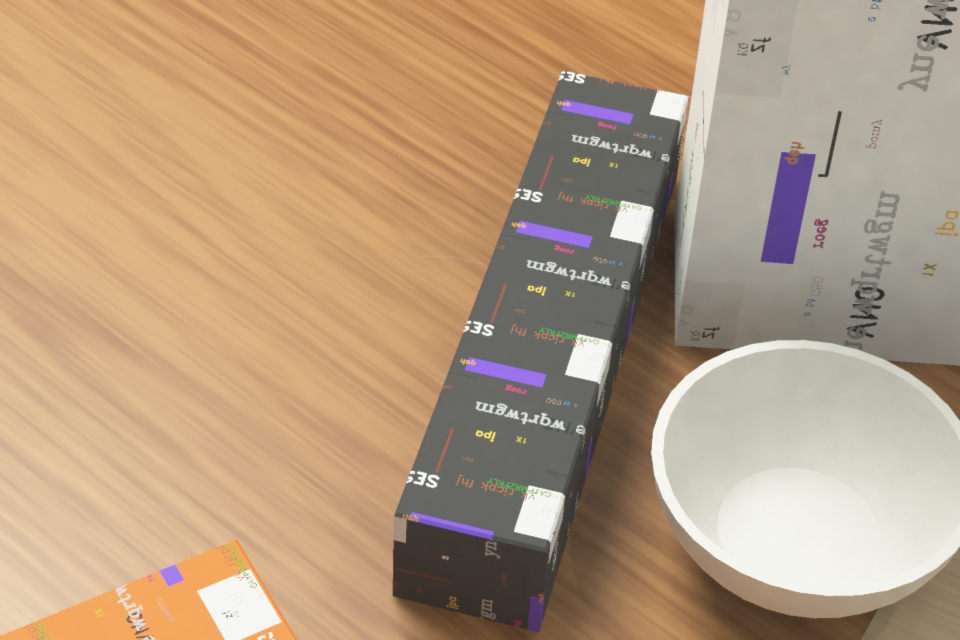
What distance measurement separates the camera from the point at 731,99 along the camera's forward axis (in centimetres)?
56.6

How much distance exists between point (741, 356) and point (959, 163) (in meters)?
0.078

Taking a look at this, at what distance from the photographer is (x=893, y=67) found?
55.5 centimetres

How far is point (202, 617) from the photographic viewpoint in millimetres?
518

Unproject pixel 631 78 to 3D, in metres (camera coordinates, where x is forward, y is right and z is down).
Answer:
(0.721, 0.051, -0.081)

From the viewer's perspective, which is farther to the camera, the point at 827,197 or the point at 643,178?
the point at 643,178

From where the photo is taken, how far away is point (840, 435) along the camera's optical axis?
60.0cm

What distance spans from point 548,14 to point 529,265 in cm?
16.3

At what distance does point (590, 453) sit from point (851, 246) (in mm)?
94

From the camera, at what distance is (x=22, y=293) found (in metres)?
0.642

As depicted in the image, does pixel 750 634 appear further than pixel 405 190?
No

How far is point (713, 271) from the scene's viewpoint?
61.3 centimetres

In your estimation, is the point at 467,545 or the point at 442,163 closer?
the point at 467,545

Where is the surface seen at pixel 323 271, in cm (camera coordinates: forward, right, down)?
(65.3, -4.8, -1.5)

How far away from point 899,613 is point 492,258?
14.9 cm

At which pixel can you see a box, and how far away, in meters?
(539, 357), 0.583 meters

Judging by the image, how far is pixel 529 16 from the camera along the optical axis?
2.431 feet

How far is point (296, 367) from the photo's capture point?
626mm
